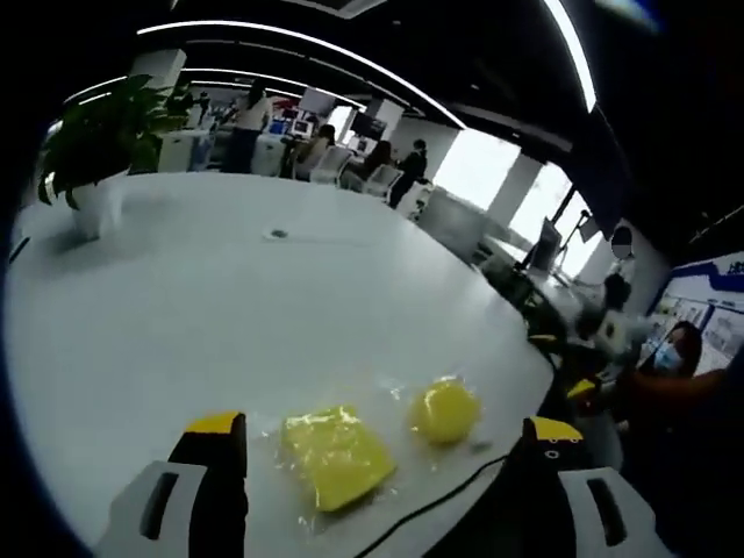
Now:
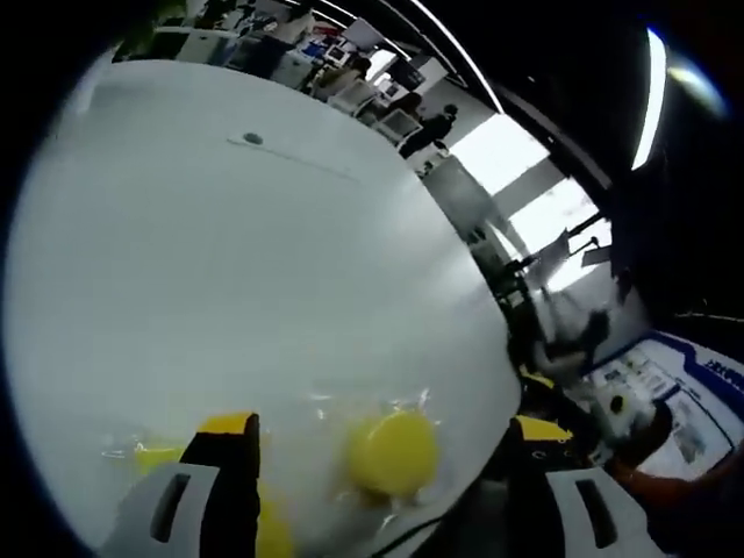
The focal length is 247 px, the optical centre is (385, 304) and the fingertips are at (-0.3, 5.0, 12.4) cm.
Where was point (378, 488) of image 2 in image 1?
[438, 438]
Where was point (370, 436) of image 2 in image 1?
[426, 402]
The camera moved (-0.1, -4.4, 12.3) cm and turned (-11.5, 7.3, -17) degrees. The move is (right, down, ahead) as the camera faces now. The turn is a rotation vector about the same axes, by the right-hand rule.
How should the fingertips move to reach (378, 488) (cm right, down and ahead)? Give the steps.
Same point in image 1: (438, 438)
Lens distortion: too large to triangulate
Depth by eye ≈ 14.4 cm
Right of the camera ≈ -0.5 cm
Down from the camera ≈ 13.5 cm
Offset = (right, down, depth) - fingertips = (-0.5, 13.5, 14.4) - (-0.3, 5.0, 12.4) = (-0.2, 8.5, 2.0) cm
Between the fingers? no
